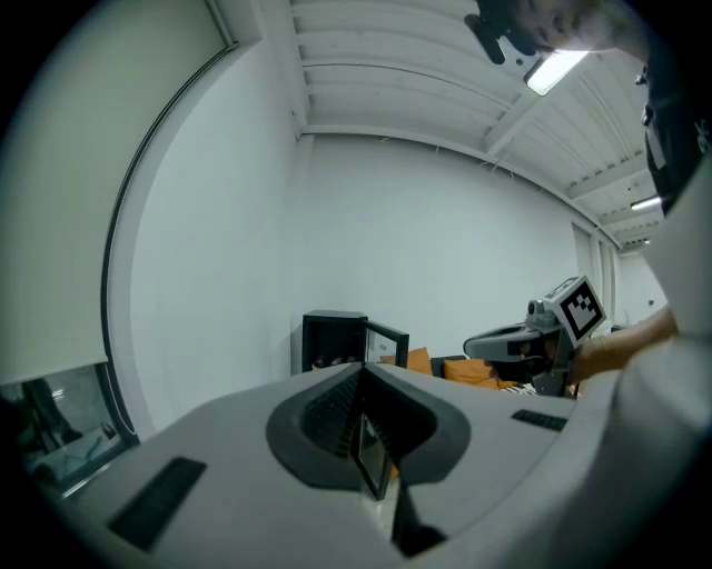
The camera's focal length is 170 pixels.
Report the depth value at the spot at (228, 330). 0.73m.
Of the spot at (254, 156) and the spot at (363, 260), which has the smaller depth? The spot at (254, 156).
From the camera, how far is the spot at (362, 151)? 1.42m.
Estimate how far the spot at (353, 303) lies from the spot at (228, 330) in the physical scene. 0.88m.
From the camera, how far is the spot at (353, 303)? 1.33m.
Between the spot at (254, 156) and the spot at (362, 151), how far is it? 1.06m.
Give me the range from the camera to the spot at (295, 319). 1.30m.
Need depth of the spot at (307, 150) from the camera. 1.35m.
